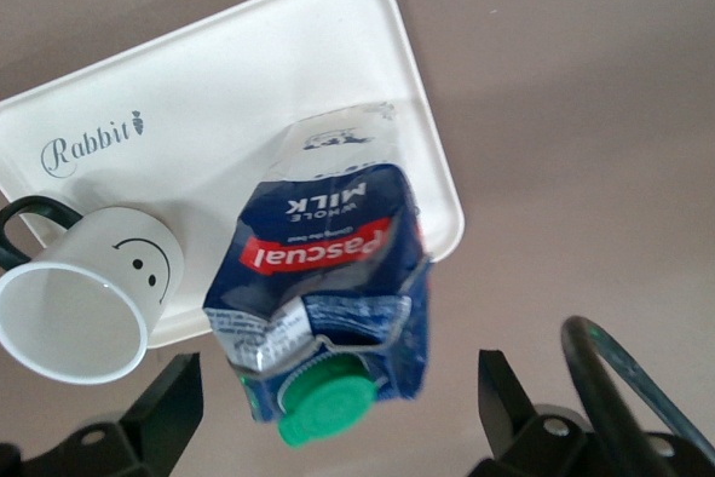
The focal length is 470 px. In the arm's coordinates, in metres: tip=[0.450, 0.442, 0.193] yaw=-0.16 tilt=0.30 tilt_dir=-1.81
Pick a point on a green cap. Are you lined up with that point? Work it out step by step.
Green cap: pixel (332, 395)
Going straight down, the gripper lands at: (339, 358)
Gap right in the image ~ 0.000 m
Gap up in the image ~ 0.008 m, after correcting for the viewing angle (in raw pixels, the point is below the landing spot)
Image right, in the arm's axes = (cos(yaw), sin(yaw)) = (cos(-0.16), sin(-0.16)) = (0.987, -0.159)
Image up, in the arm's axes = (-sin(yaw), cos(yaw)) = (0.159, 0.987)
Move = gap right * image right + gap up * image up = 0.000 * (0.987, -0.159) + 0.008 * (0.159, 0.987) = (0.001, 0.008) m
Target = tip + move = (0.450, 0.442) + (0.001, 0.008) = (0.451, 0.450) m
Length of the move = sqrt(0.001**2 + 0.008**2) = 0.008 m
Lined up (within 0.02 m)? 0.008 < 0.02, so yes
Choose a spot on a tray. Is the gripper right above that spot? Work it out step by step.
Tray: pixel (167, 128)
Going straight down, the gripper lands at: (339, 358)
Gap right in the image ~ -0.131 m
Gap up in the image ~ 0.032 m
Image right, in the arm's axes = (cos(yaw), sin(yaw)) = (cos(-0.16), sin(-0.16)) = (0.987, -0.159)
Image up, in the arm's axes = (-sin(yaw), cos(yaw)) = (0.159, 0.987)
Move = gap right * image right + gap up * image up = -0.131 * (0.987, -0.159) + 0.032 * (0.159, 0.987) = (-0.124, 0.052) m
Target = tip + move = (0.450, 0.442) + (-0.124, 0.052) = (0.326, 0.494) m
Length of the move = sqrt((-0.124)**2 + 0.052**2) = 0.134 m
Lined up (within 0.02 m)? 0.134 >= 0.02, so no
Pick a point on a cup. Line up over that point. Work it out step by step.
Cup: pixel (75, 310)
Going straight down, the gripper lands at: (339, 358)
Gap right in the image ~ -0.192 m
Gap up in the image ~ -0.079 m, after correcting for the viewing angle (in raw pixels, the point is above the landing spot)
Image right, in the arm's axes = (cos(yaw), sin(yaw)) = (cos(-0.16), sin(-0.16)) = (0.987, -0.159)
Image up, in the arm's axes = (-sin(yaw), cos(yaw)) = (0.159, 0.987)
Move = gap right * image right + gap up * image up = -0.192 * (0.987, -0.159) + (-0.079) * (0.159, 0.987) = (-0.202, -0.047) m
Target = tip + move = (0.450, 0.442) + (-0.202, -0.047) = (0.248, 0.395) m
Length of the move = sqrt((-0.202)**2 + (-0.047)**2) = 0.207 m
Lined up already (within 0.02 m)? 0.207 >= 0.02, so no
